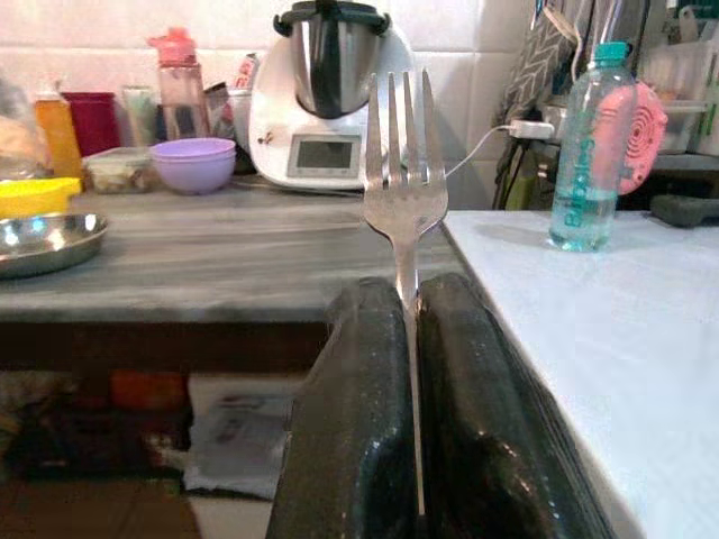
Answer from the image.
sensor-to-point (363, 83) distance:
79.1 cm
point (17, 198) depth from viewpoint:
52.8 cm
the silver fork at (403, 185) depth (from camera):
13.1 cm
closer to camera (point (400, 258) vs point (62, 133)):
point (400, 258)
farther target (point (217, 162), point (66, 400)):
point (66, 400)
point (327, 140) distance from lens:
77.3 cm
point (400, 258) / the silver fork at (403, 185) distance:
2.6 cm
